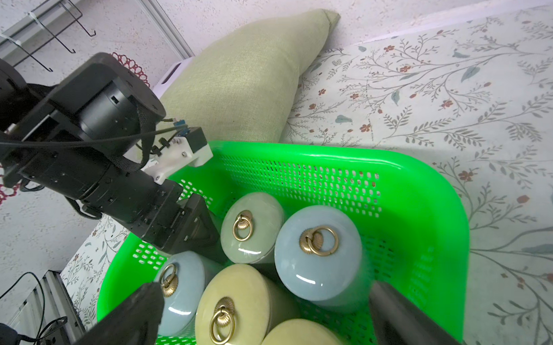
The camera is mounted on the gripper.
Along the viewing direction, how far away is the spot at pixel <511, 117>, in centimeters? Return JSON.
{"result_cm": 28.4}
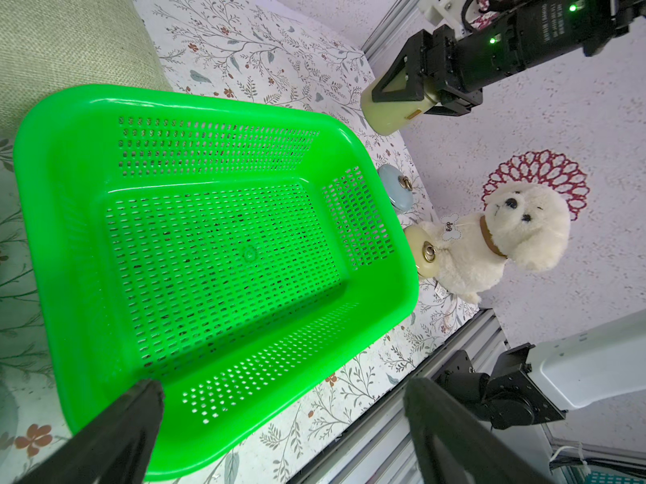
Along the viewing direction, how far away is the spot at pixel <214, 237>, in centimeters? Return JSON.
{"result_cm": 30.3}
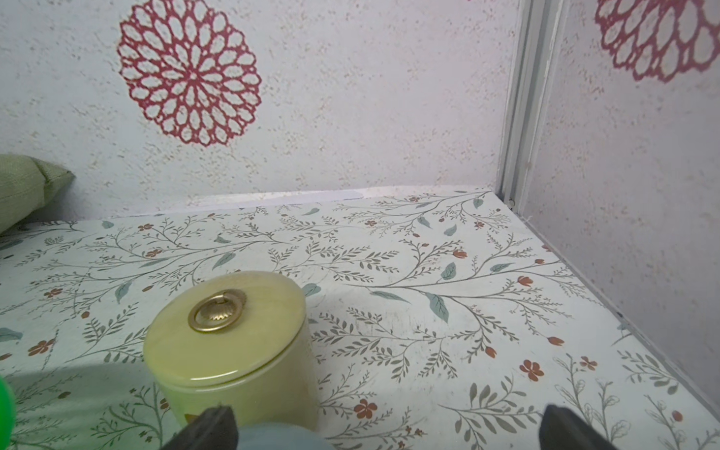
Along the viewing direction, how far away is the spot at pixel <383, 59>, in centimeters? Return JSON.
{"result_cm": 47.6}
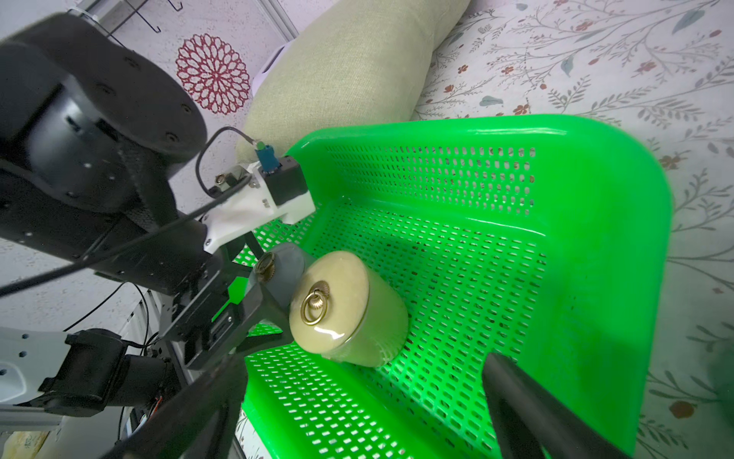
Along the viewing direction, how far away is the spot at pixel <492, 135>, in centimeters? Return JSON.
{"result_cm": 19.8}
